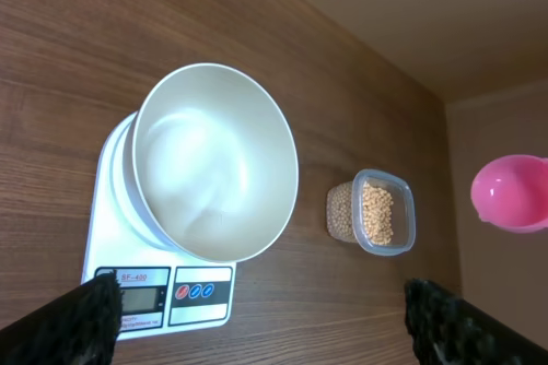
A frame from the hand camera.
L/R offset to the white kitchen scale at (177, 286) (centimeters; positive means right): -9.0
L/R offset to the display at (138, 297) (centimeters; use signs: + is right): -11.7
L/R offset to the pink scoop at (517, 189) (centimeters; count right as positive): 24.7
